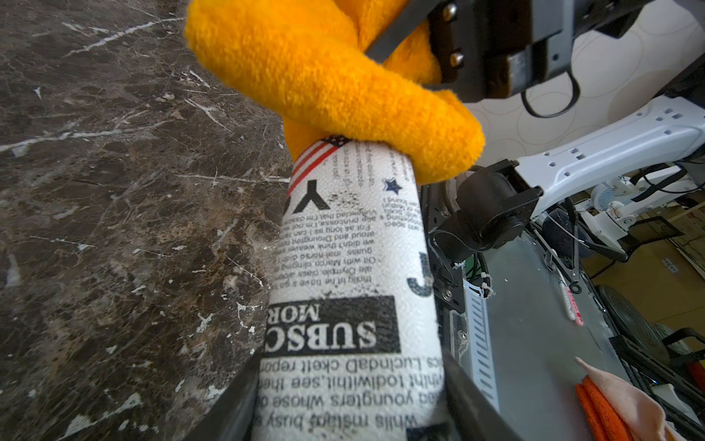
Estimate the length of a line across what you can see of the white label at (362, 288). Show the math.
Physical size ≈ 5.6 cm
Endpoints: (272, 288), (431, 288)
Size in the image = 431 - 272 = 159 px
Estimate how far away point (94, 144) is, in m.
0.234
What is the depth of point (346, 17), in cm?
12.7
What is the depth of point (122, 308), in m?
0.175
